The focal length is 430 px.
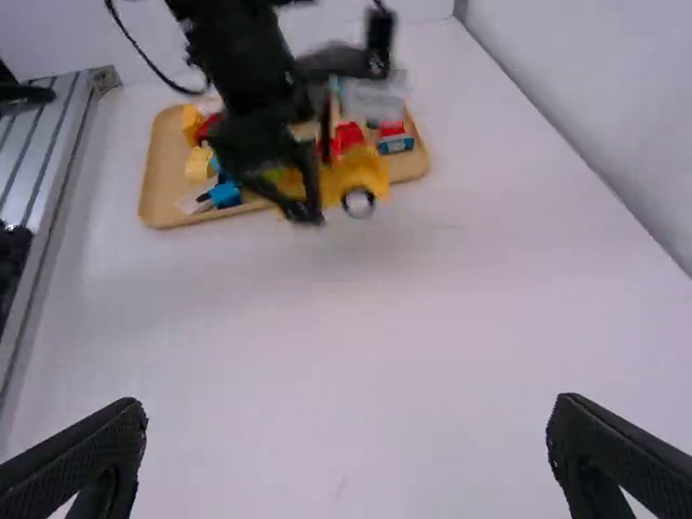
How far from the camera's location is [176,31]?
2.317ft

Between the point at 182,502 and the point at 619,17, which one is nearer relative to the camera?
the point at 182,502

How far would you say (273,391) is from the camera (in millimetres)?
385

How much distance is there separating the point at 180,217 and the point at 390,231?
25.8 cm

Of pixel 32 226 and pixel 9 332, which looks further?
pixel 32 226

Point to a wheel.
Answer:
(357, 201)

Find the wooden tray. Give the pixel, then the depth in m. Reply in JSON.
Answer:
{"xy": [158, 178], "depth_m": 0.581}

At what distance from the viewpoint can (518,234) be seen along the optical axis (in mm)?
468

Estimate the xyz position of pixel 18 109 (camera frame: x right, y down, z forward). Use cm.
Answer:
(-51.6, -24.3, 65.9)

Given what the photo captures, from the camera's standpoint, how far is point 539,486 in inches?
12.59

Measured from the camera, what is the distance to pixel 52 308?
18.31 inches

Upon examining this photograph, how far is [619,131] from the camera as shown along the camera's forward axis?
49.5 centimetres

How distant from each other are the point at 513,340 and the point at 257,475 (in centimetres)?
25.3

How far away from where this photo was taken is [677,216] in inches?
17.47

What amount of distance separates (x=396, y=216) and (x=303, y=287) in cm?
14.0

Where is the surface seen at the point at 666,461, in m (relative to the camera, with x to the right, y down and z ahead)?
(0.048, 0.030, 0.063)

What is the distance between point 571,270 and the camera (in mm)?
433

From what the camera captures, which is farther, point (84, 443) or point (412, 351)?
point (412, 351)

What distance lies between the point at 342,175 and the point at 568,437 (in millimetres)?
312
